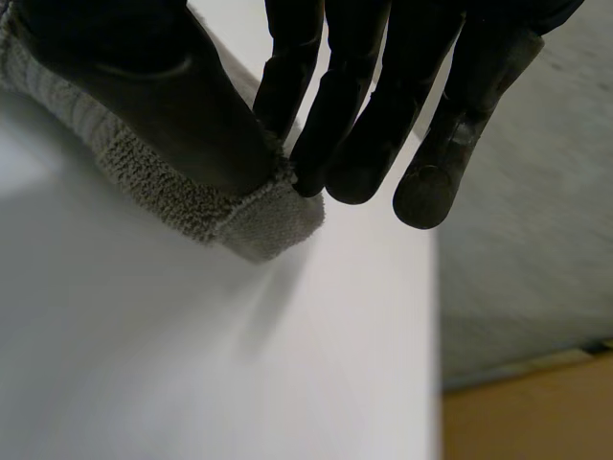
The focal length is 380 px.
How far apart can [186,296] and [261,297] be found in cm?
4.5

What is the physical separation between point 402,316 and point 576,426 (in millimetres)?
516

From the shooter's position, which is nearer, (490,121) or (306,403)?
(306,403)

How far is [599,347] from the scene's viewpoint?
72.3 centimetres

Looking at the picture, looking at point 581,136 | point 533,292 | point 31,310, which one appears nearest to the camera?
point 31,310

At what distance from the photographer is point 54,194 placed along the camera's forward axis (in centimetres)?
13.8

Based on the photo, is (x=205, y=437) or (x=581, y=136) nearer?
(x=205, y=437)

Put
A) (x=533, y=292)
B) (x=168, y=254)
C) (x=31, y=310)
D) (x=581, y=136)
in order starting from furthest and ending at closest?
(x=533, y=292), (x=581, y=136), (x=168, y=254), (x=31, y=310)

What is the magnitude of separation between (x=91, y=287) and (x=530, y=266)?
0.770 meters

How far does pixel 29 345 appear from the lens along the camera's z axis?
0.377 feet

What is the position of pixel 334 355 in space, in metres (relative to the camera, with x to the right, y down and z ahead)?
(0.019, 0.076, 0.224)

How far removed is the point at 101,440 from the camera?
0.398ft

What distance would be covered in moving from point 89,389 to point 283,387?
0.090 meters

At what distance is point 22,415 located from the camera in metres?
0.109

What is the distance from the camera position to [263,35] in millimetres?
354

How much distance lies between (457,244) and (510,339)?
27.1cm

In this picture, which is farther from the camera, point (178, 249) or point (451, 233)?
point (451, 233)

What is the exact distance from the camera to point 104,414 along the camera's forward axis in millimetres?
125

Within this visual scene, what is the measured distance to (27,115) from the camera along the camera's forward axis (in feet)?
0.458

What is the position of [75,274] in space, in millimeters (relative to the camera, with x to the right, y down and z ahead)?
(-80, 17, 131)

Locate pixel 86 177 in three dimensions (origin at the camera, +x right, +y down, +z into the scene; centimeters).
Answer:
(-8.6, -2.0, 14.9)

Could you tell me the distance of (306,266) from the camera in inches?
9.10

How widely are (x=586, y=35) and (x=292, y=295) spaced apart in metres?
0.573
